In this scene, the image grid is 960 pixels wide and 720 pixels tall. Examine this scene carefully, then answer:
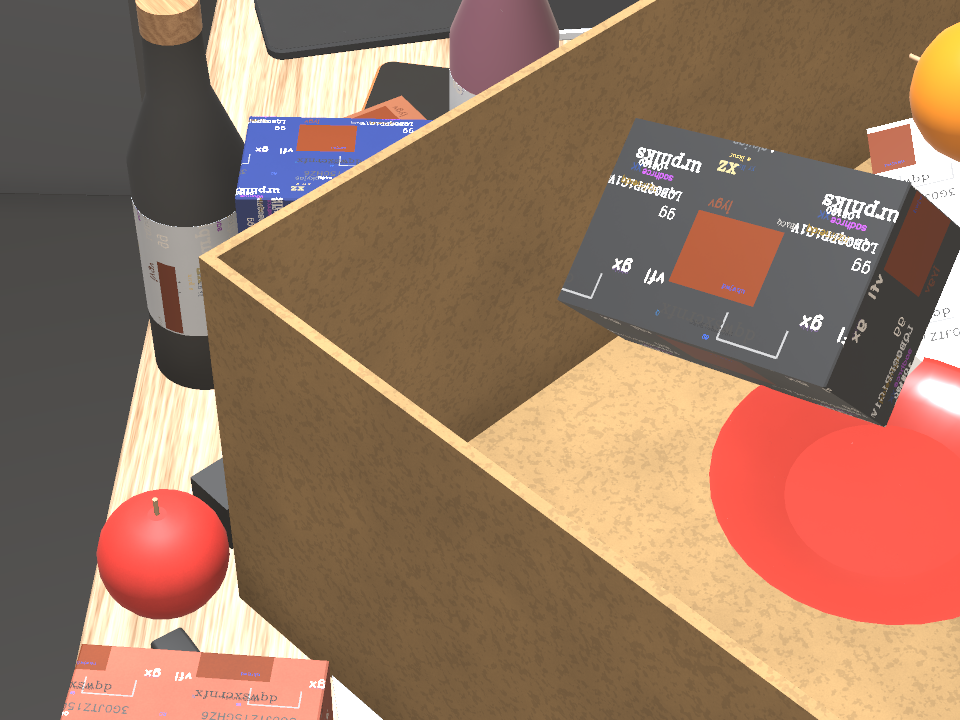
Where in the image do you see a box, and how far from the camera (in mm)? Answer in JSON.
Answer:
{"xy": [765, 266], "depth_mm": 847}

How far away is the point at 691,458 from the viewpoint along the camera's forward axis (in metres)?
1.016

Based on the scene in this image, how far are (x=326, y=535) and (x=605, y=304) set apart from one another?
0.169 metres

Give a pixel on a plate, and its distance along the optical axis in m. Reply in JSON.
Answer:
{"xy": [848, 500], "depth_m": 0.866}

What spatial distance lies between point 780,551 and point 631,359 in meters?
0.247

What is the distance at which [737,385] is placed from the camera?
3.464 feet

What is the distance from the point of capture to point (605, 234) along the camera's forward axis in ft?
2.973

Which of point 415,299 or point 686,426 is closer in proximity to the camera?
point 415,299

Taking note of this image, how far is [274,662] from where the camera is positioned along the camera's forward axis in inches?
28.49

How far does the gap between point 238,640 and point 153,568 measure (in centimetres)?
6.0

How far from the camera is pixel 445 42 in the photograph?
4.238 ft

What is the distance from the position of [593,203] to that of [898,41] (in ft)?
0.882

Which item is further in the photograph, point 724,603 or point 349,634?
point 724,603

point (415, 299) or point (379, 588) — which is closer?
point (379, 588)

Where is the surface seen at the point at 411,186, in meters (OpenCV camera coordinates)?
(-0.031, -0.078, 0.870)

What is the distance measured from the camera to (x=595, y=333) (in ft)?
3.487

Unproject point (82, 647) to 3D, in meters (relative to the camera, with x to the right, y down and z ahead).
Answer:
(-0.149, 0.108, 0.728)

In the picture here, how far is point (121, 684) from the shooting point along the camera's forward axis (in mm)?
716

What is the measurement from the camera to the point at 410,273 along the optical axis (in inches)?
35.62
